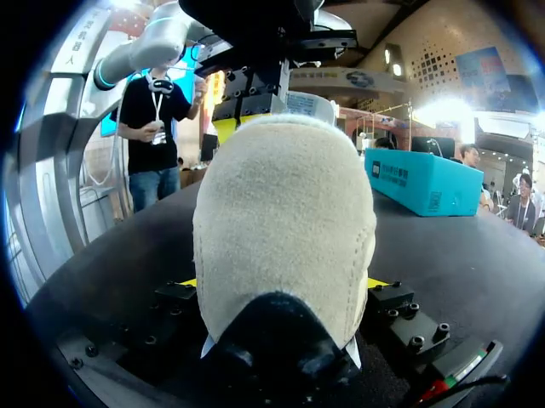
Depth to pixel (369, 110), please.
5.31 m.
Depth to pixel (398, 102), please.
4.44 m.
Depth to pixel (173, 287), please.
0.07 m.
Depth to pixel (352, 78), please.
4.91 m.
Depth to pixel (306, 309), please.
0.05 m.
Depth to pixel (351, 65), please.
4.74 m.
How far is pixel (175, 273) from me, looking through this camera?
0.15 m.
